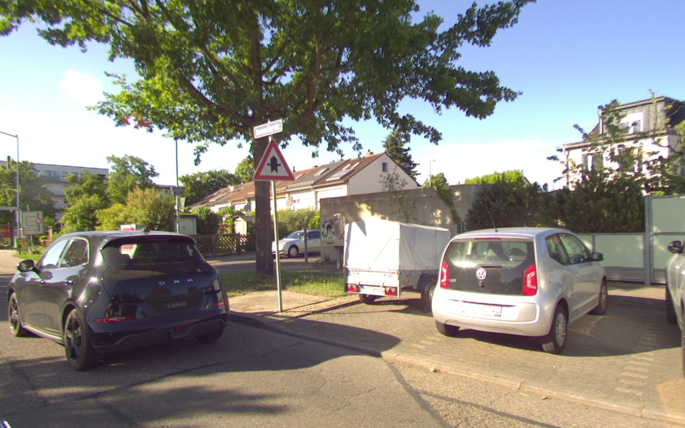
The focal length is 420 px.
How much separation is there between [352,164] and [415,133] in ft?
105

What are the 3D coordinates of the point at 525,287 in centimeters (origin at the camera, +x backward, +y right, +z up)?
(-496, 214, -84)

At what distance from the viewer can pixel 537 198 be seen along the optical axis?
34.1 feet

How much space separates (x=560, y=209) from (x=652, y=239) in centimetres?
197

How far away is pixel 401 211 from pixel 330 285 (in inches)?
174

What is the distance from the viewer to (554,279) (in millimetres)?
4939

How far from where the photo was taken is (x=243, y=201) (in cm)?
5483

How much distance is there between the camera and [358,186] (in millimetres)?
38672

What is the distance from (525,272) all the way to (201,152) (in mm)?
11126

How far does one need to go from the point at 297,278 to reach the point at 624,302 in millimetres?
7197

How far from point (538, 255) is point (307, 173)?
1796 inches

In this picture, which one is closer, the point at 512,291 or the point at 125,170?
the point at 512,291

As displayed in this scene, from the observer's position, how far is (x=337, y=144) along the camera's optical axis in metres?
12.3

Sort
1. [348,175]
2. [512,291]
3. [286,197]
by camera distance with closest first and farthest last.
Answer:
1. [512,291]
2. [348,175]
3. [286,197]

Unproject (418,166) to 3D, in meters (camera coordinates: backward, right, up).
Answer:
(-65.20, 11.66, 7.11)

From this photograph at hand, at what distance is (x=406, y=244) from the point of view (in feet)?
23.2

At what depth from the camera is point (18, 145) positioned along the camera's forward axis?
30.3m

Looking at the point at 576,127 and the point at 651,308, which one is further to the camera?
the point at 576,127

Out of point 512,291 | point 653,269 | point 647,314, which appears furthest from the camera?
point 653,269

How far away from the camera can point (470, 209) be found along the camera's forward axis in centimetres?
1174

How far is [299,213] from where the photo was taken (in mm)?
27524

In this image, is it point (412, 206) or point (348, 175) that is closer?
point (412, 206)

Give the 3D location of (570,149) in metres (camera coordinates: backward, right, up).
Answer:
(-25.85, 13.84, 3.78)
